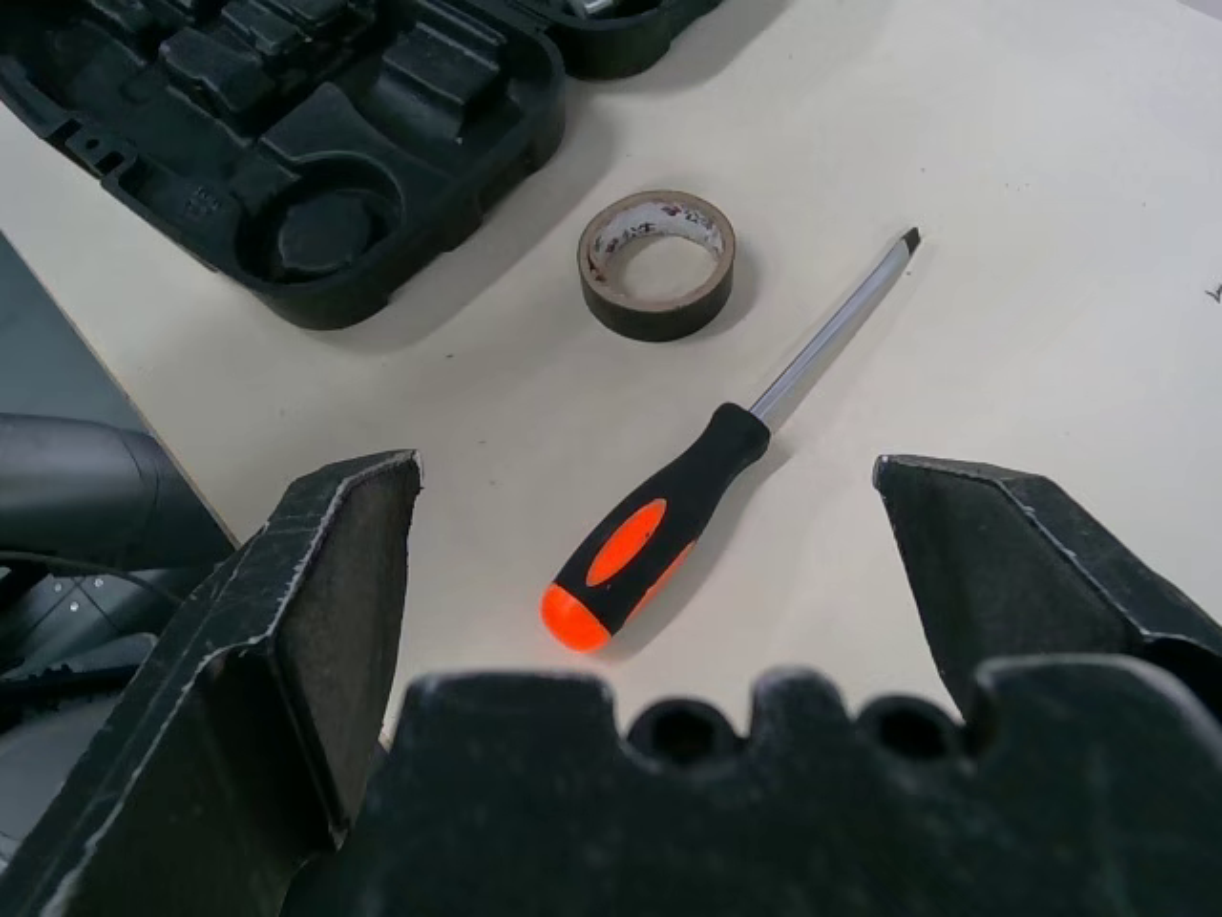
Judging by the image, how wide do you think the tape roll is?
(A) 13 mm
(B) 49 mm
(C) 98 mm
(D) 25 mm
B
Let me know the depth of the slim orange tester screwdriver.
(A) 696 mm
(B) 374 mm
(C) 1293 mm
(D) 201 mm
D
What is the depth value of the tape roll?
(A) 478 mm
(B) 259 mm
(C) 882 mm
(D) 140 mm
B
